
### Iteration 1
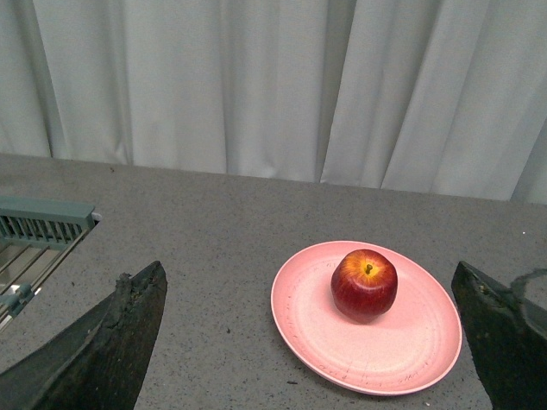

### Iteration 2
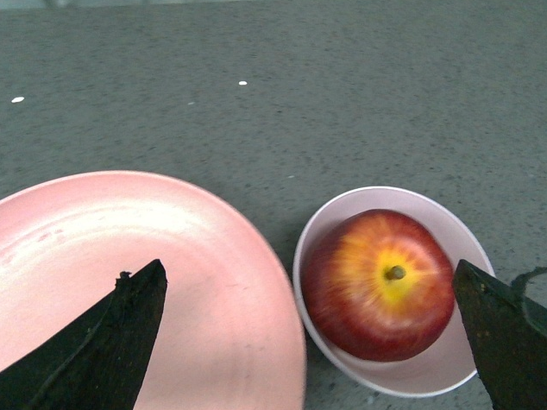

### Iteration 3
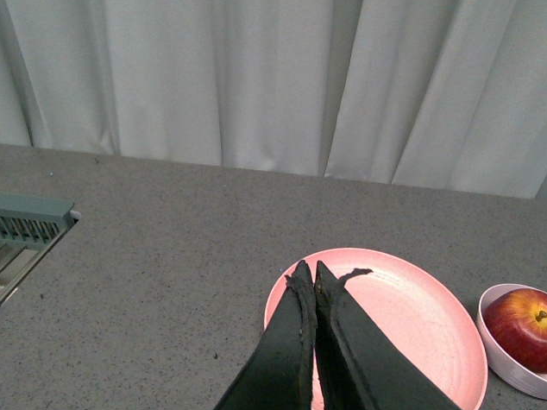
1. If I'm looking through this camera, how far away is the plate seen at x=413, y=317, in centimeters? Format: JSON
{"answer_cm": 39.6}
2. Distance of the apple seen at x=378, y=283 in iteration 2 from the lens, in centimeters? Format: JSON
{"answer_cm": 16.6}
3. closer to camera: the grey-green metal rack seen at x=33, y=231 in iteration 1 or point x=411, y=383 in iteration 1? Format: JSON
{"answer": "point x=411, y=383 in iteration 1"}
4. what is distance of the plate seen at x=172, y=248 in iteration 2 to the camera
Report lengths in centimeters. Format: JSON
{"answer_cm": 22.5}
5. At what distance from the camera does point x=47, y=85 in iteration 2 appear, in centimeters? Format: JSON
{"answer_cm": 29.5}
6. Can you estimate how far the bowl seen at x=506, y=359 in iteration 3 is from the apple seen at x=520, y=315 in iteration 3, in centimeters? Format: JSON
{"answer_cm": 4.5}
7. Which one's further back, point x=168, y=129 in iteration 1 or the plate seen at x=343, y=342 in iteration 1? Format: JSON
{"answer": "point x=168, y=129 in iteration 1"}
